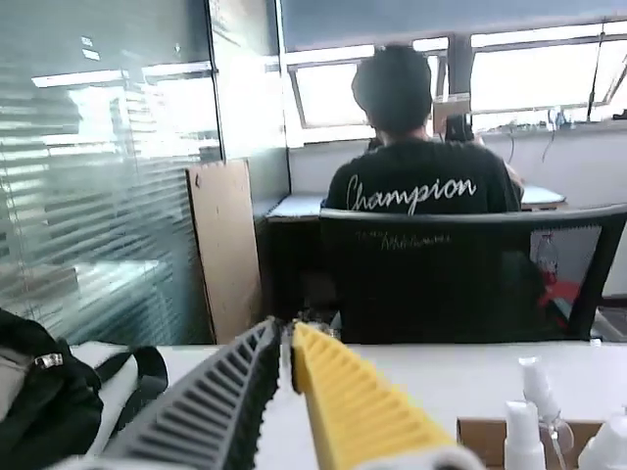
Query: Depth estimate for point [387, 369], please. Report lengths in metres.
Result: 0.63 meters.
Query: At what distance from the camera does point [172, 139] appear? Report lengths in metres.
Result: 1.30 meters.
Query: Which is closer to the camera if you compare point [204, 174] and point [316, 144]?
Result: Point [204, 174].
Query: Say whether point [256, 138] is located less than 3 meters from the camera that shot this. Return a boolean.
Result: True
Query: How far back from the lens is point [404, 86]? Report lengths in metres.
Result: 0.96 meters.
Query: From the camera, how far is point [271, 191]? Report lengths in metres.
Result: 2.07 meters.
